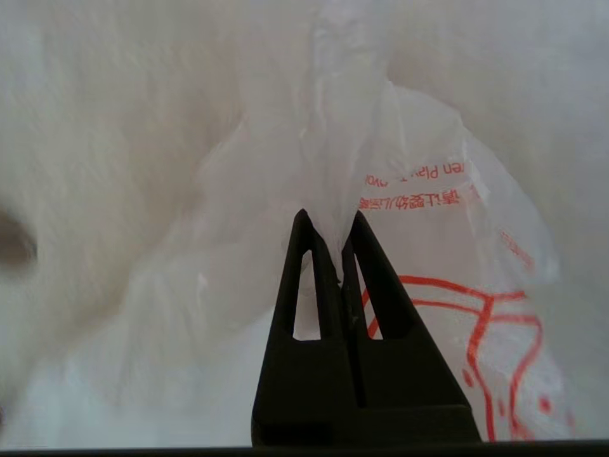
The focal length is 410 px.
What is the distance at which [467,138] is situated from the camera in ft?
0.777

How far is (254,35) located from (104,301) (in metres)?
0.224

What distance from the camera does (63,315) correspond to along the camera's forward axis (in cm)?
32.5

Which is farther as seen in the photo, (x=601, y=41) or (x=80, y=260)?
(x=80, y=260)

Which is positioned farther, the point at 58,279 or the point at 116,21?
the point at 58,279

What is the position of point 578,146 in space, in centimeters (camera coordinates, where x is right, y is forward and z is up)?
(16.1, 24.9, 4.8)

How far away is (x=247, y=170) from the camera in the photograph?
0.843 feet

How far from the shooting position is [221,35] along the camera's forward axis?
0.238 meters

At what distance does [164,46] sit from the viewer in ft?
0.800

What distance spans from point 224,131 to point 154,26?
0.232 ft

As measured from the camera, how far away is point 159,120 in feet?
0.854

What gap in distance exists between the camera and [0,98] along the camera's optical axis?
26.4 centimetres

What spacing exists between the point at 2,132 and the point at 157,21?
0.444 feet

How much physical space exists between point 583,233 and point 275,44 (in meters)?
0.222

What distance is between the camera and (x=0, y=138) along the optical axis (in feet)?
0.901

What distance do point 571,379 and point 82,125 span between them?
1.225ft

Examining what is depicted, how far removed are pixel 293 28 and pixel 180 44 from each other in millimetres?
68

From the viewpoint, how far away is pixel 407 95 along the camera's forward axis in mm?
231

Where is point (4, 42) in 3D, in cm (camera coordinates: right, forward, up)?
(-18.6, 25.2, 11.5)

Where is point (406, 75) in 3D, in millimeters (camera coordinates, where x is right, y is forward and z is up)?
(56, 233, 85)
